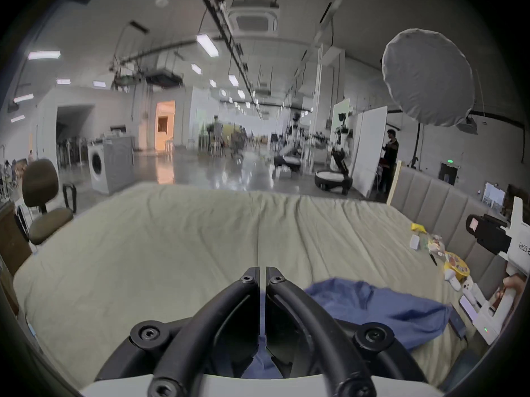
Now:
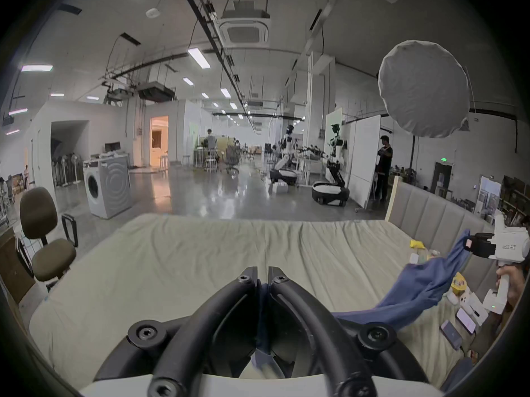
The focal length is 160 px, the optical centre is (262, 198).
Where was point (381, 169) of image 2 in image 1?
[386, 162]
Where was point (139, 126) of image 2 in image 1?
[146, 111]
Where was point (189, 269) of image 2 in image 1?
[179, 225]
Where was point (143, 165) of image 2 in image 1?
[148, 148]
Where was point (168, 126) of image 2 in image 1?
[174, 112]
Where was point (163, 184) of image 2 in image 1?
[167, 167]
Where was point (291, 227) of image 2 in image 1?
[289, 198]
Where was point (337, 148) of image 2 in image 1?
[343, 135]
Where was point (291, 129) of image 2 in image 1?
[297, 116]
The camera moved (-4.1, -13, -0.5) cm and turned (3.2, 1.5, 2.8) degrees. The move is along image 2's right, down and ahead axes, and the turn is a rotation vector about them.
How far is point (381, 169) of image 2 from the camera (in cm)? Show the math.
Match in image 1: (386, 162)
Lens distortion: too large to triangulate
Depth by eye ≈ 325.7 cm
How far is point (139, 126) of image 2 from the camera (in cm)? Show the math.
Match in image 1: (146, 111)
Lens distortion: too large to triangulate
Depth by eye ≈ 527.5 cm
